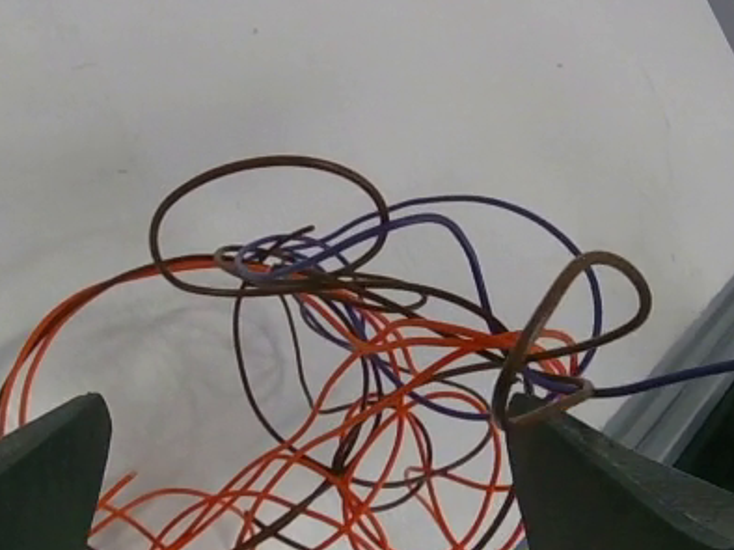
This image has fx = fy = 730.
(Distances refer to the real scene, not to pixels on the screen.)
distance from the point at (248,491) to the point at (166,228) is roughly 10 cm
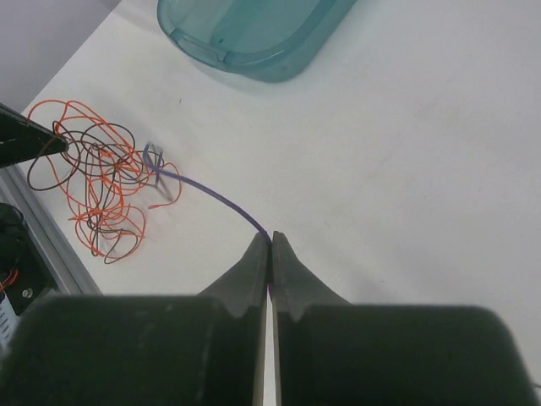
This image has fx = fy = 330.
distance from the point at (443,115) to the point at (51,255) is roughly 57 cm
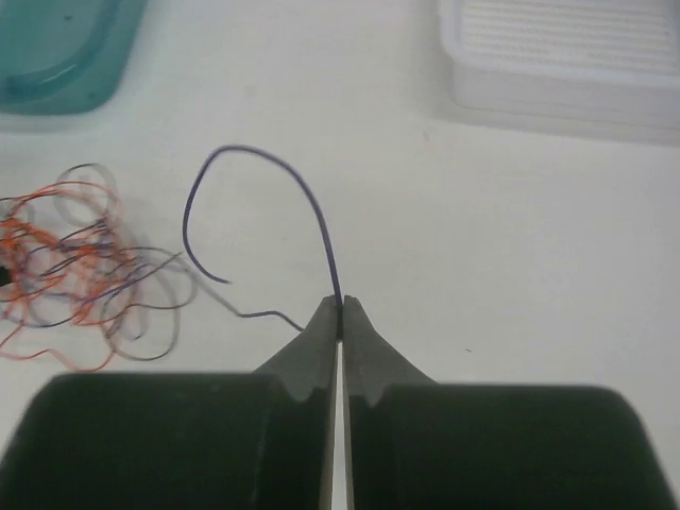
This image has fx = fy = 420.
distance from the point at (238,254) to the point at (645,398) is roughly 42 cm
